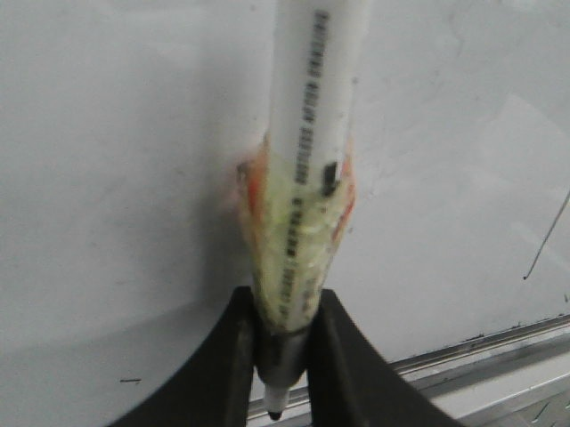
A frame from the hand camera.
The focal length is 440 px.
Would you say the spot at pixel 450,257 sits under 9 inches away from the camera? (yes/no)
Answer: Yes.
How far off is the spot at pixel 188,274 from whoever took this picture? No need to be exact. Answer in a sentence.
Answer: The distance between the camera and the spot at pixel 188,274 comes out to 4 inches.
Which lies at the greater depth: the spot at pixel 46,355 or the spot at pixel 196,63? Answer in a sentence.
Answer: Between the spot at pixel 46,355 and the spot at pixel 196,63, the more distant from the lens is the spot at pixel 46,355.
